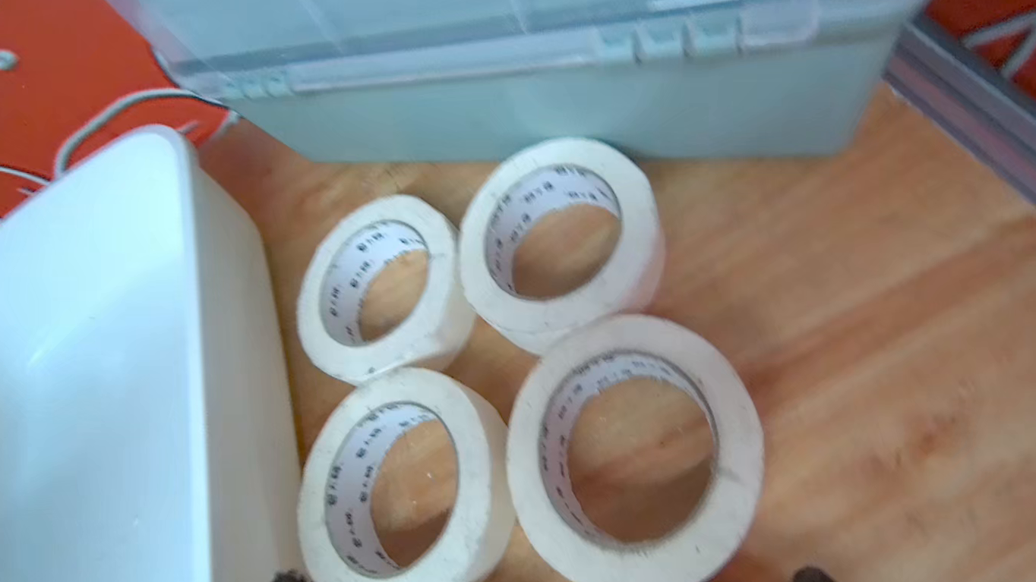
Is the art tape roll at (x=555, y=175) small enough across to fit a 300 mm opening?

yes

